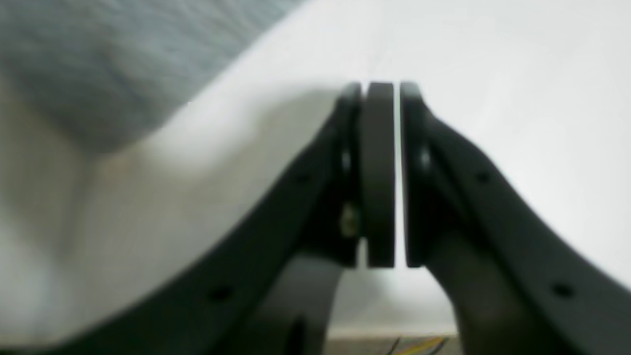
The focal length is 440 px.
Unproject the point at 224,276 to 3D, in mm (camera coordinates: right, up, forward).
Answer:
(-12, -13, 65)

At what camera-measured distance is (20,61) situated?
0.427 ft

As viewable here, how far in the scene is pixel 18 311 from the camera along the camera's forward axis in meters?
0.13

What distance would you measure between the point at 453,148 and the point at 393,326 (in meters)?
0.06

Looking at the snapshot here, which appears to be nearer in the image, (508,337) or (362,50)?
(508,337)

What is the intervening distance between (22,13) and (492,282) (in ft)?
0.45

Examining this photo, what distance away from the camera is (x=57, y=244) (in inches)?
5.16

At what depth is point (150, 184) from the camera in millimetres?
130

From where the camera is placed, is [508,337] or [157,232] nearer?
[508,337]

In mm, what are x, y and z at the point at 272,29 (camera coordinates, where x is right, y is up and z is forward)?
(-12, 43, 129)

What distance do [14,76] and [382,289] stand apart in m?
0.12

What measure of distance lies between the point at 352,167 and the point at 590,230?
3.46 inches

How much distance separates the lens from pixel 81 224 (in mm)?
131

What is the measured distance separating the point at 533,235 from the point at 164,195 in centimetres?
9.9

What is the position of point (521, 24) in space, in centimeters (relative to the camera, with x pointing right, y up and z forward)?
(6.5, 4.9, 12.7)

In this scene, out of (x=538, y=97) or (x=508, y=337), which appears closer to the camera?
(x=508, y=337)

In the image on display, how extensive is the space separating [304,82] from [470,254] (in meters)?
0.08

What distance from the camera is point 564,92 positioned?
0.13 metres

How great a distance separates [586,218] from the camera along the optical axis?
0.415ft

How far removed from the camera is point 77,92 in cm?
13.0

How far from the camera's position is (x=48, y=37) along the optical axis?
0.426 feet
